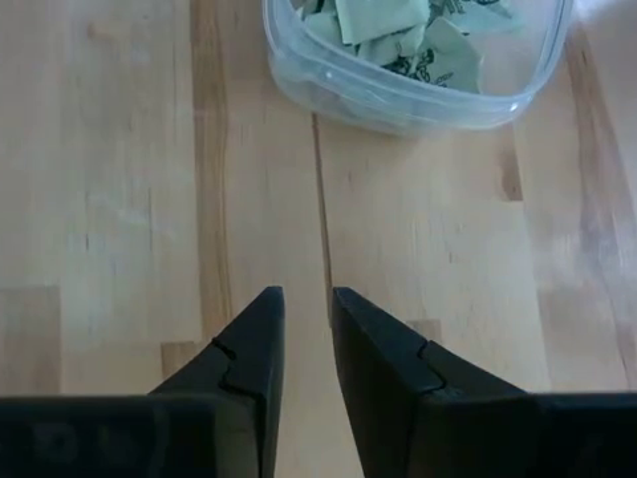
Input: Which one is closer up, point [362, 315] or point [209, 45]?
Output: Point [362, 315] is closer.
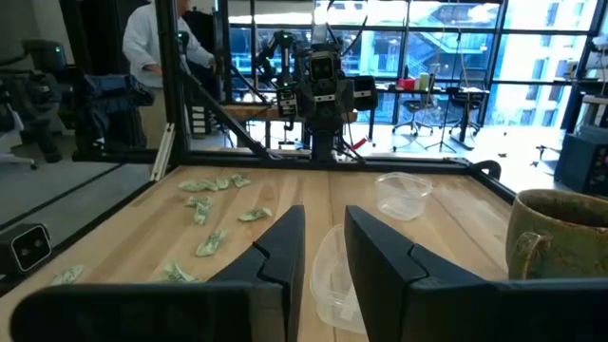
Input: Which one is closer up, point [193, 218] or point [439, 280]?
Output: Point [439, 280] is closer.
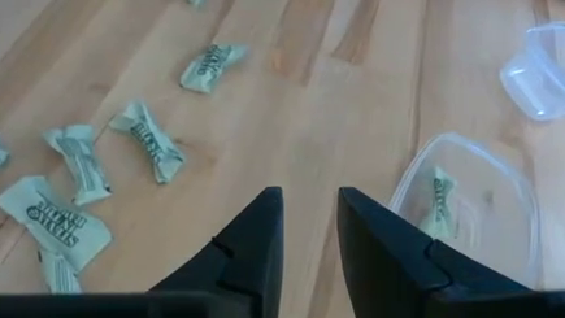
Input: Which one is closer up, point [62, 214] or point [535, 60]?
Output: Point [62, 214] is closer.
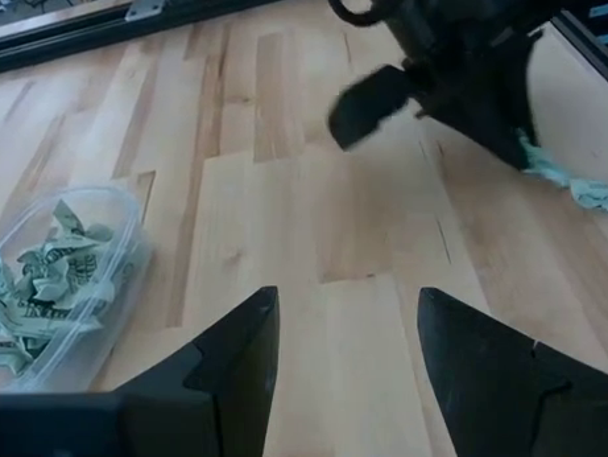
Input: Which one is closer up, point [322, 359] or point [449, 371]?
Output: Point [449, 371] is closer.
